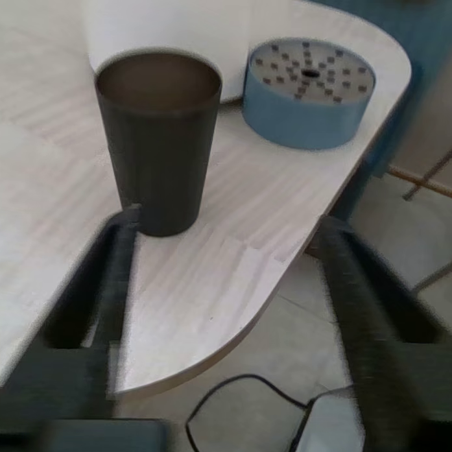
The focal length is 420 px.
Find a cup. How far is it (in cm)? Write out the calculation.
Position in the image: (157, 85)
Opposite edges: (151, 49), (189, 227)
Size in the image = √((189 - 151)² + (227 - 49)²) = 182 px
Actual size ≈ 13.9 cm
Distance from the camera = focal length × actual size / size in the image = 420 × 13.9 / 182 = 32.1 cm
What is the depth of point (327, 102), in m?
0.394
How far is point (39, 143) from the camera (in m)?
0.438
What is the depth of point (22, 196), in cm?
38.9
